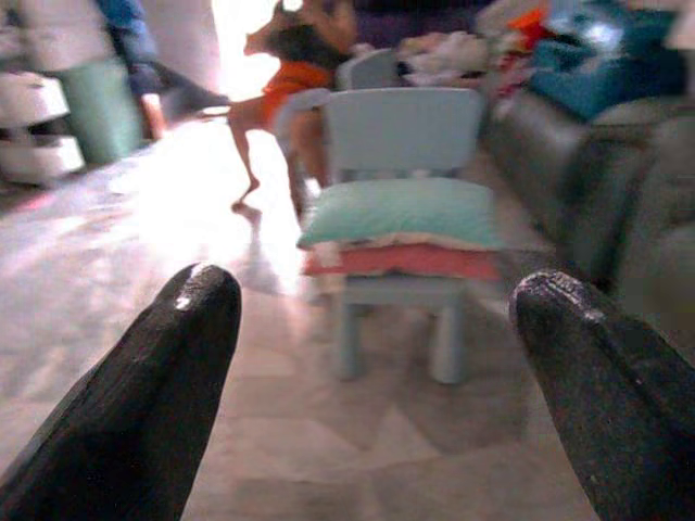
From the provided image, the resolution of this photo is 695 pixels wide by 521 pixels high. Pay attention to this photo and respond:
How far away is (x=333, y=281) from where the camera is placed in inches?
39.60

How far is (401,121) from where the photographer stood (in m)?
1.067

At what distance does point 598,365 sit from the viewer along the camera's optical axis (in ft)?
0.240

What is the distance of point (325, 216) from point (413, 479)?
58.9cm

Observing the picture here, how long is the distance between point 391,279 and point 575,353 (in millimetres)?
943

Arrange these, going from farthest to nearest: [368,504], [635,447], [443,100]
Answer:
[443,100] > [368,504] > [635,447]

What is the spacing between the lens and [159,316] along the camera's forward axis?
7.7 centimetres

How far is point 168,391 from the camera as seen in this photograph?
0.067m

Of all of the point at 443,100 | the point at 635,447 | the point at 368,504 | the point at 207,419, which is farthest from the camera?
the point at 443,100

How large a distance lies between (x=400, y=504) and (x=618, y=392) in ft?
3.117

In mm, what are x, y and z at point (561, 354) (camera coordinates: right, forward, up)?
(39, 83, -18)

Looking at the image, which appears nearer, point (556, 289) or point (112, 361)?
point (112, 361)

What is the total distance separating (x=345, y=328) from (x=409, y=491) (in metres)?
0.379

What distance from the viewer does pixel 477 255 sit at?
95.1cm

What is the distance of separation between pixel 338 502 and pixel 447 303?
47.5 centimetres

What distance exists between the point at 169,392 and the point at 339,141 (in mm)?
1086

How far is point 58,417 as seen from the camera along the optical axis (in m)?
0.060

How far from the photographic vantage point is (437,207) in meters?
0.945

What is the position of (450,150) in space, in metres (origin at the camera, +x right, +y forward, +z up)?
(0.239, 1.087, 0.264)

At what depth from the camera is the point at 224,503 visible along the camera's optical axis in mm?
912

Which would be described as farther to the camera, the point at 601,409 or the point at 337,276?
the point at 337,276

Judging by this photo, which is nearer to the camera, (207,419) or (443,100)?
(207,419)

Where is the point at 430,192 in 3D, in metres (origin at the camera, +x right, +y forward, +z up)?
(0.174, 0.989, 0.146)
